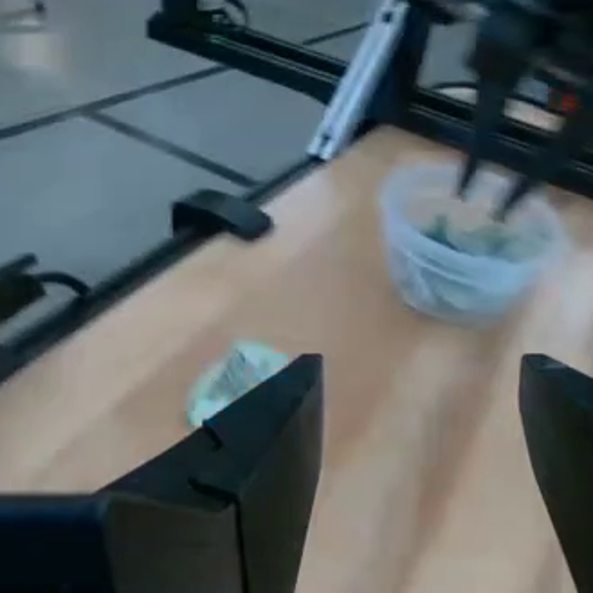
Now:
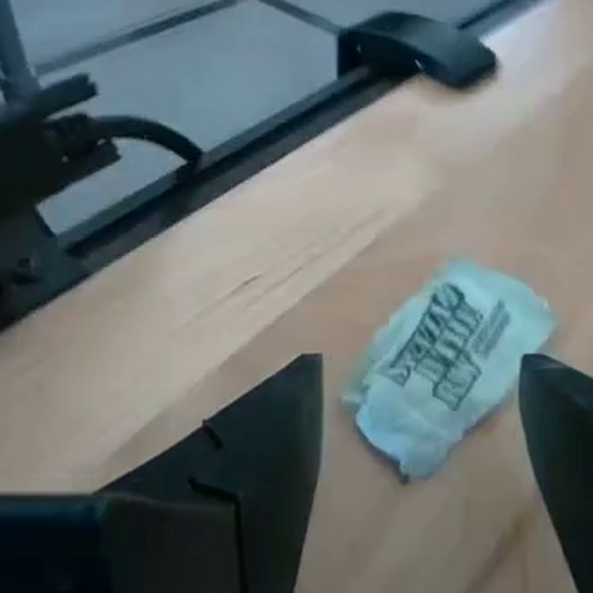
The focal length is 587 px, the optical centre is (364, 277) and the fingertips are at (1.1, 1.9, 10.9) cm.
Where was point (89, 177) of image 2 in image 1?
[28, 307]
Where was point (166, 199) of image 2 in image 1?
[68, 315]
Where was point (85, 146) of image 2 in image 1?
[28, 291]
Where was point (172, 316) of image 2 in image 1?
[78, 382]
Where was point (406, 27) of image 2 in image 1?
[215, 203]
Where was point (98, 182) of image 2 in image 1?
[31, 309]
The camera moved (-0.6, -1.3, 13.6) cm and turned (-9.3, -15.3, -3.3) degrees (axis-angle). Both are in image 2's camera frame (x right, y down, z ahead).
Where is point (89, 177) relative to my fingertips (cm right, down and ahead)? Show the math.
Match in image 1: (28, 307)
Lens distortion: small
Without the rotation = (28, 307) rotated by (9.3, 15.3, 3.3) degrees = (213, 199)
Parallax in x = 213 − 89 = 124 px
Pixels from centre = 213 − 364 = -151 px
Depth = (focal length × move right − pixels from centre × move ahead) / parallax = (587 × (-0.6) − (-151) × 13.6) / 124 = (-352.2 − (-2053.6)) / 124 = 1701.4 / 124 = 13.7 cm
Right of the camera = (x − centre x) × depth / focal length = (89 − 364) × 13.7 / 587 = -6.4 cm
Down from the camera = (y − centre y) × depth / focal length = (177 − 277) × 13.7 / 587 = -2.3 cm
From the fingertips = (right, down, depth) − fingertips = (-6.4, -2.3, 13.7) − (1.1, 1.9, 10.9) = (-7.5, -4.2, 2.8) cm
Would the fingertips close on that exact spot? no
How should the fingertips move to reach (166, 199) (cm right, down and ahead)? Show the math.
Match in image 1: (68, 315)
Lens distortion: small
Without the rotation = (68, 315) rotated by (9.3, 15.3, 3.3) degrees = (245, 208)
Parallax in x = 245 − 166 = 79 px
Pixels from centre = 245 − 364 = -119 px
Depth = (focal length × move right − pixels from centre × move ahead) / parallax = (587 × (-0.6) − (-119) × 13.6) / 79 = (-352.2 − (-1618.4)) / 79 = 1266.2 / 79 = 16.0 cm
Right of the camera = (x − centre x) × depth / focal length = (166 − 364) × 16.0 / 587 = -5.4 cm
Down from the camera = (y − centre y) × depth / focal length = (199 − 277) × 16.0 / 587 = -2.1 cm
From the fingertips = (right, down, depth) − fingertips = (-5.4, -2.1, 16.0) − (1.1, 1.9, 10.9) = (-6.5, -4.0, 5.1) cm
Would the fingertips close on that exact spot? no
